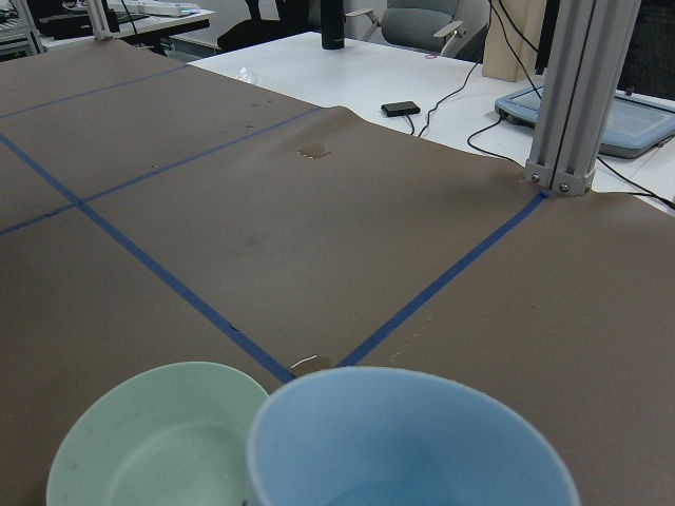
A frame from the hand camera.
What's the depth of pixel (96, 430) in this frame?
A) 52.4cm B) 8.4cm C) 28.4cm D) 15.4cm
C
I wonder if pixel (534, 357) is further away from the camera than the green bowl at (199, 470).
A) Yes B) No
A
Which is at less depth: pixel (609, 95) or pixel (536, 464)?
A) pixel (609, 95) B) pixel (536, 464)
B
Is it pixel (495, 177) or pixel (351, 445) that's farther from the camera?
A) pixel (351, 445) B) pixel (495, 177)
B
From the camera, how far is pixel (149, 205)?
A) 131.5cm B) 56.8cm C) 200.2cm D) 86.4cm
B
